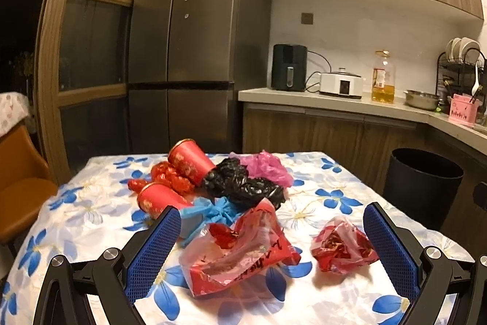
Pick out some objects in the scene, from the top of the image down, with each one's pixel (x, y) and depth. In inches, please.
- black air fryer: [289, 69]; 50.1 in
- cooking oil bottle: [383, 79]; 47.4 in
- metal bowl: [427, 101]; 45.1 in
- red paper cup: [186, 156]; 15.5 in
- pink plastic bag: [264, 164]; 16.4 in
- red plastic bag: [163, 172]; 15.1 in
- black plastic bag: [229, 178]; 13.0 in
- black trash can: [423, 185]; 15.8 in
- red paper cup: [155, 197]; 11.2 in
- blue plastic bag: [203, 212]; 10.9 in
- red plastic bag: [340, 248]; 9.5 in
- red plastic bag: [222, 256]; 7.9 in

